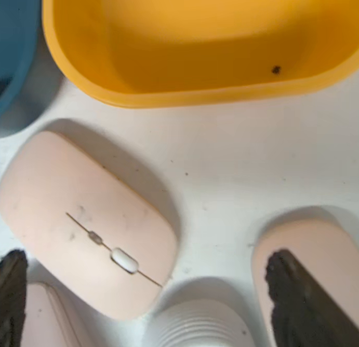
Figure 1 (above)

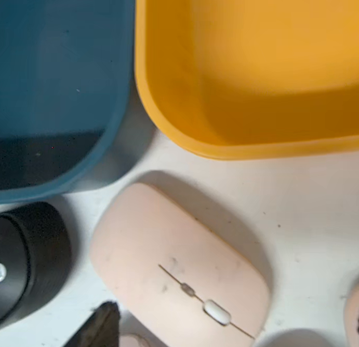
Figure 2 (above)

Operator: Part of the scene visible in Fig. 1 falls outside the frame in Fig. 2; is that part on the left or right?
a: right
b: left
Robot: a
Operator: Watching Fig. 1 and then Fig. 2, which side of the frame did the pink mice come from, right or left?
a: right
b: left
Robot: b
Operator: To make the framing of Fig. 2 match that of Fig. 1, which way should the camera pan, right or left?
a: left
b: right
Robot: b
